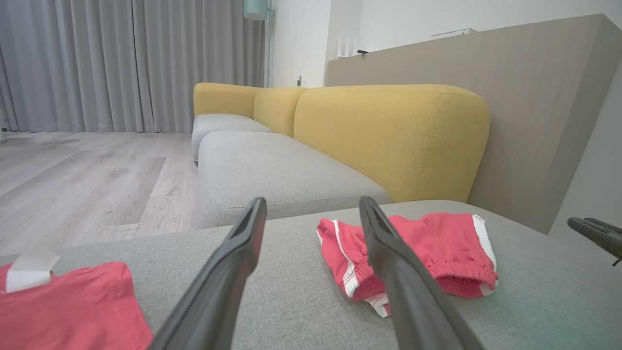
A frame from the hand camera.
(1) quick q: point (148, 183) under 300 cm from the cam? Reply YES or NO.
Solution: YES
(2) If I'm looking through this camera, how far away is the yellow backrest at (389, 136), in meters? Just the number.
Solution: 0.818
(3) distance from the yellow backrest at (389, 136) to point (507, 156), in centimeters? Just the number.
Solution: 39.1
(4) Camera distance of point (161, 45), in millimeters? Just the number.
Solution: 2801
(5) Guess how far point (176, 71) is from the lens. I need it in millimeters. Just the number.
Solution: 2957
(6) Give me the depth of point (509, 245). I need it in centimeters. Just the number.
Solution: 40.8
